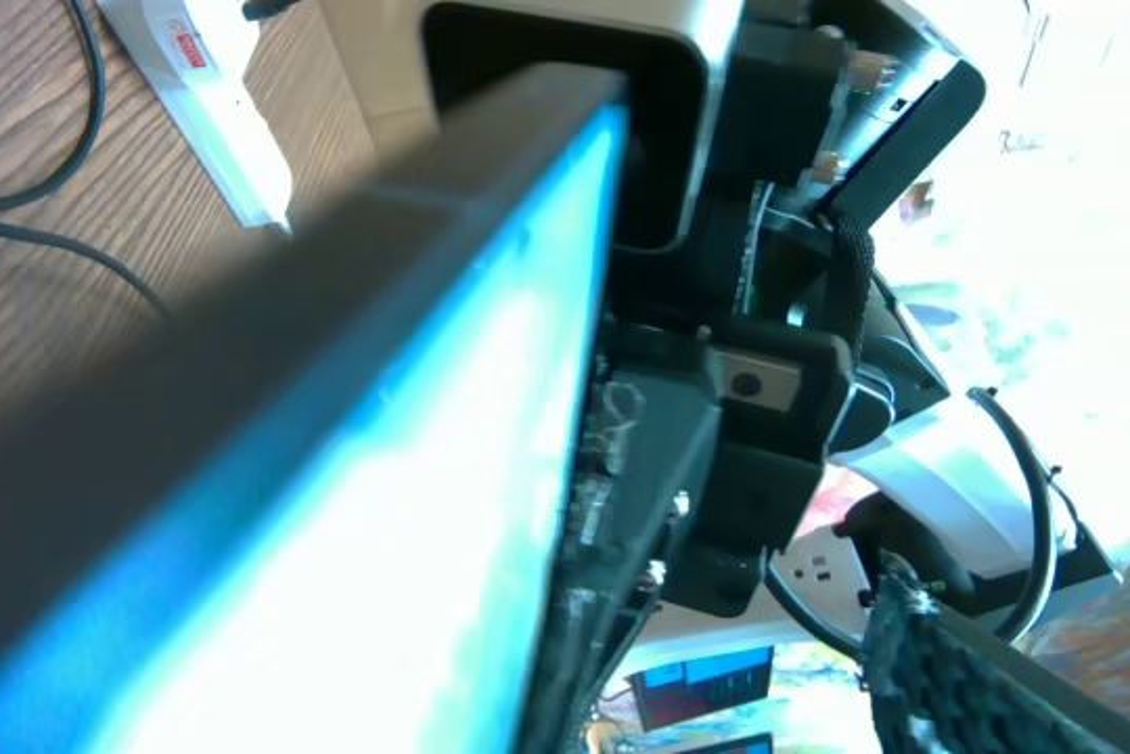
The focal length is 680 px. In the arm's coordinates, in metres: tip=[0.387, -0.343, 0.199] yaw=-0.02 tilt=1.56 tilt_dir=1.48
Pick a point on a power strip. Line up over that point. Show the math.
Power strip: at (191, 38)
Going straight down, the gripper lands at: (541, 618)
Error right in the picture ~ -0.089 m
Error up in the picture ~ 0.317 m
Picture right, in the arm's axes = (cos(yaw), sin(yaw)) = (cos(-0.02), sin(-0.02)) = (1.000, -0.020)
Picture up, in the arm's axes = (-sin(yaw), cos(yaw)) = (0.020, 1.000)
Move = error right * picture right + error up * picture up = -0.089 * (1.000, -0.020) + 0.317 * (0.020, 1.000) = (-0.083, 0.319) m
Goal = tip + move = (0.387, -0.343) + (-0.083, 0.319) = (0.304, -0.024) m
Length of the move = sqrt((-0.083)**2 + 0.319**2) = 0.330 m
Lined up to begin with (within 0.02 m)? 0.330 >= 0.02, so no
